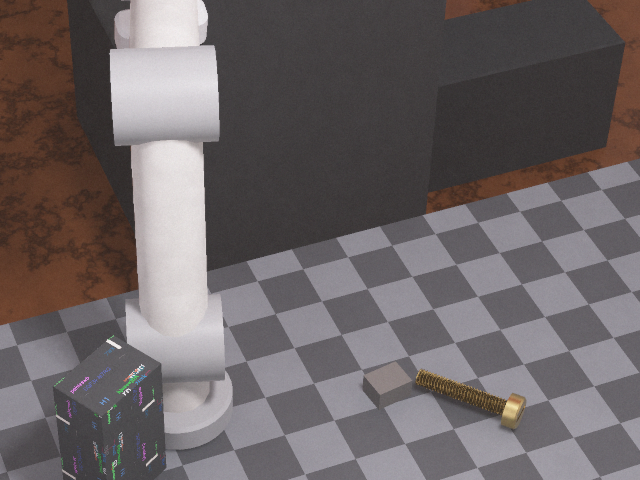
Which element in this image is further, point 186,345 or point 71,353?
point 71,353

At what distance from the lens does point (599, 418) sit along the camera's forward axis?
1899 millimetres

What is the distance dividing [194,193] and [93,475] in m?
0.311

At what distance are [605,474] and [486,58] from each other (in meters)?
1.520

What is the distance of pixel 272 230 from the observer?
2864mm

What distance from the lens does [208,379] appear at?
5.903 ft

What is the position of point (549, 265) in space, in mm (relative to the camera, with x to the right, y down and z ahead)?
(280, 31, 2079)

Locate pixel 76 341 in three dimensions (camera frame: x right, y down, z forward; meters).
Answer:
(-0.280, 0.117, 1.962)

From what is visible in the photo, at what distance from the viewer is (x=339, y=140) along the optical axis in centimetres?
278.9

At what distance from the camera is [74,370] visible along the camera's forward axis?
1705 millimetres

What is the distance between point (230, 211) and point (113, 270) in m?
0.455

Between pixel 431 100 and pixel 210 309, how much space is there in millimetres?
1112

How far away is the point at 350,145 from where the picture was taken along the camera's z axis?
2.806m

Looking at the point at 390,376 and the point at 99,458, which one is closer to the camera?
the point at 99,458

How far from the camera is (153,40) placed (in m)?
1.672

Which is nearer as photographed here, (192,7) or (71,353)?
(192,7)

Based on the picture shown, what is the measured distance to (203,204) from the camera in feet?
5.622
